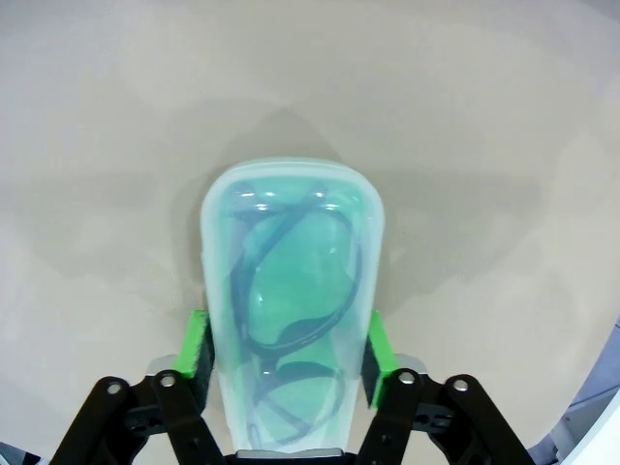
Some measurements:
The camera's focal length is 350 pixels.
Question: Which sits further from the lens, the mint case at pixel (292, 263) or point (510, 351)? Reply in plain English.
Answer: Point (510, 351).

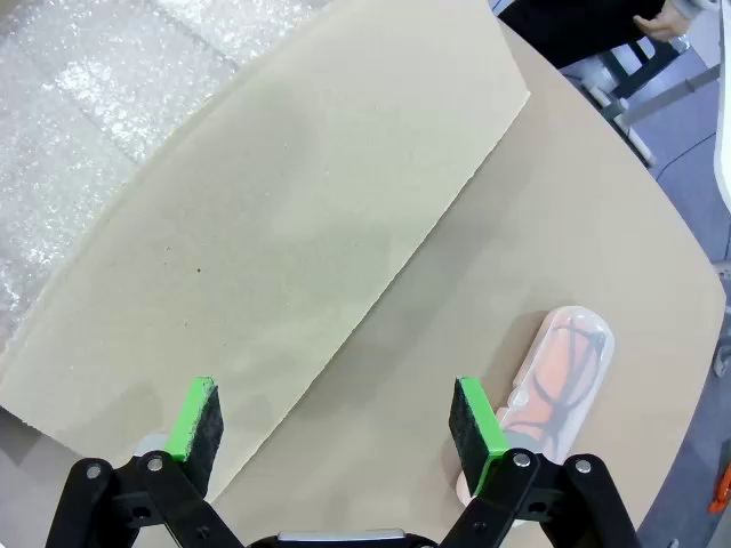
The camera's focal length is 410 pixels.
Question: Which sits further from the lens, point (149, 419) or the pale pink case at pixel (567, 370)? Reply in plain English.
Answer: The pale pink case at pixel (567, 370).

